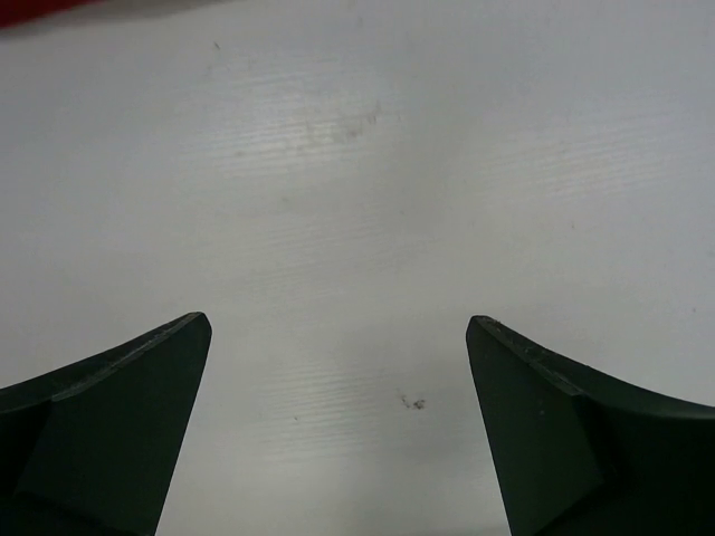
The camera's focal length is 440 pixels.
Of the two, the point at <301, 498> and the point at <20, 487>, which one is farther back?

The point at <301, 498>.

Work out how far the point at <75, 279> is from the camera's viewpoint. Roughly is fine.

About 0.29 m.

Camera distance of the point at <649, 245>? Roughly is fine.

About 0.28 m.

